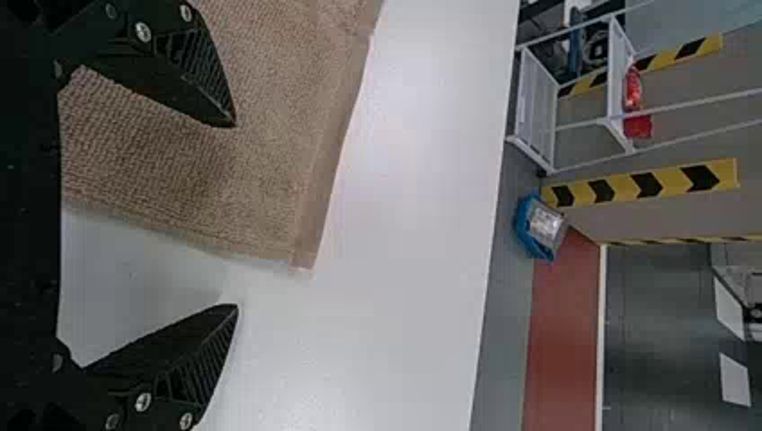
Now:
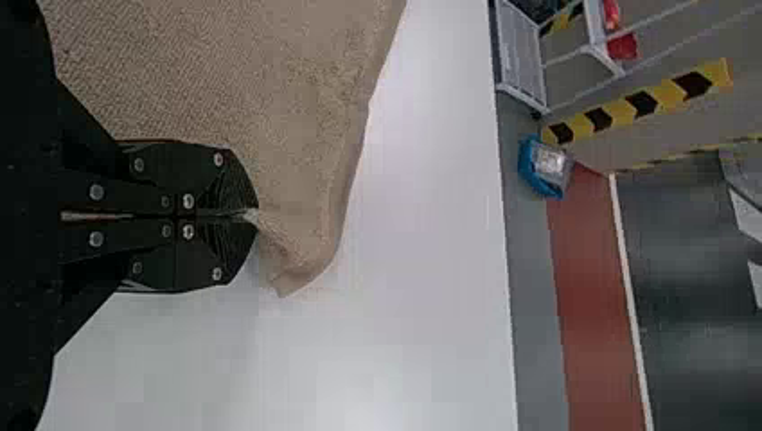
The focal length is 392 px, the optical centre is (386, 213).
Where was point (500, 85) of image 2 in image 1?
[511, 137]
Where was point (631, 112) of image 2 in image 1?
[635, 190]
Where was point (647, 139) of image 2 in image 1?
[646, 219]
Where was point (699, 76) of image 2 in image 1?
[708, 171]
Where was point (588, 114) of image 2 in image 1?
[592, 183]
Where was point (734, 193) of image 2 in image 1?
[718, 282]
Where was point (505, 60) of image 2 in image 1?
[521, 113]
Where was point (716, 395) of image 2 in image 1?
out of view
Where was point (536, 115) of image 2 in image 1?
[541, 173]
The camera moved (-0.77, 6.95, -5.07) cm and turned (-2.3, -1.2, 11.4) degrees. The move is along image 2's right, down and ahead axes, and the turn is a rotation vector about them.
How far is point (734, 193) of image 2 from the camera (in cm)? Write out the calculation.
In image 1: (718, 282)
Lens distortion: small
Corrected for the turn = (718, 282) rotated by (2.3, 1.2, -11.4) degrees = (737, 198)
Shift in y = 198 - 193 = 5 px, too small to triangulate
Estimated depth: about 514.5 cm
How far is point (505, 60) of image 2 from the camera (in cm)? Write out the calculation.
In image 1: (521, 113)
Lens distortion: small
Corrected for the turn = (521, 113) rotated by (2.3, 1.2, -11.4) degrees = (507, 69)
Shift in y = 69 - 60 = 9 px, too small to triangulate
Estimated depth: about 191.7 cm
